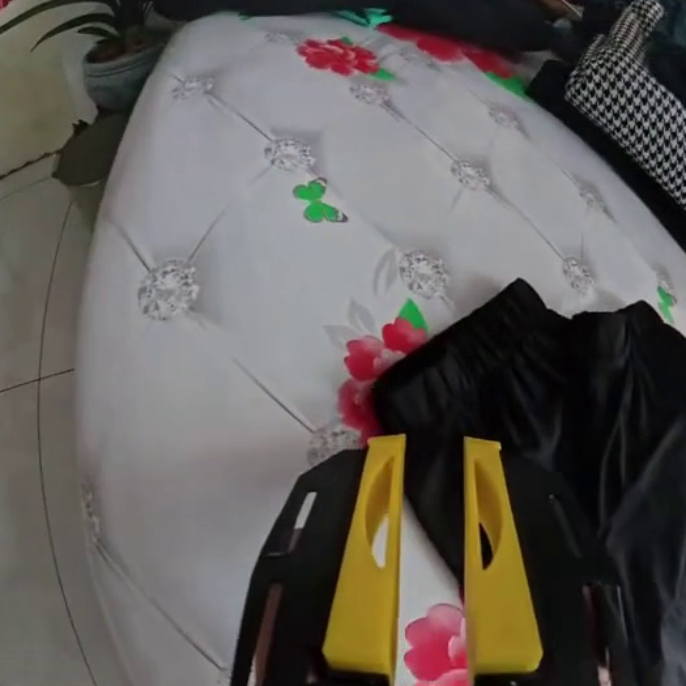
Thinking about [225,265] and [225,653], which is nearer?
[225,653]

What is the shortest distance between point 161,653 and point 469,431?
171 mm

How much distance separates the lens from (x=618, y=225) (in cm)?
26.6

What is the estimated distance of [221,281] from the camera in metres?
0.173

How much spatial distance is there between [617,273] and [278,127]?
0.265 meters

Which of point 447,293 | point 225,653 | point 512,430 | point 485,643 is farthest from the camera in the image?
point 447,293

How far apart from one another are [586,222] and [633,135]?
143 millimetres

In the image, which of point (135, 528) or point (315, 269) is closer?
point (135, 528)

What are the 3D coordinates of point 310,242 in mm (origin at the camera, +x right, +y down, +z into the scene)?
(-18, -52, 191)

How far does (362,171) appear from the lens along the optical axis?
0.726 feet

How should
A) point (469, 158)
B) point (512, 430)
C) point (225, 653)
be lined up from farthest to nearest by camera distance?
point (469, 158)
point (512, 430)
point (225, 653)

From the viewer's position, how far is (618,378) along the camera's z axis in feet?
0.563

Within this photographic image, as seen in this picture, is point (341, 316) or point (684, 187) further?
point (684, 187)

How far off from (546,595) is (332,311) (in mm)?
147

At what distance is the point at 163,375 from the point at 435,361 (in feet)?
0.397

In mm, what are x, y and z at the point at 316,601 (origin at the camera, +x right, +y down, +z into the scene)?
(-8, 50, 62)

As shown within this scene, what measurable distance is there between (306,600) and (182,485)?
9.3 cm

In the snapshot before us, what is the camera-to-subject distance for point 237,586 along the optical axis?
122 millimetres

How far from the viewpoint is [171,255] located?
6.89 inches

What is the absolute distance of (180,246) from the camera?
17.7 centimetres

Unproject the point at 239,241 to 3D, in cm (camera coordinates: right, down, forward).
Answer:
(-5.2, -5.1, 18.4)

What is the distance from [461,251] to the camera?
0.691 feet

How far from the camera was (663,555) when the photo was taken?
124 millimetres
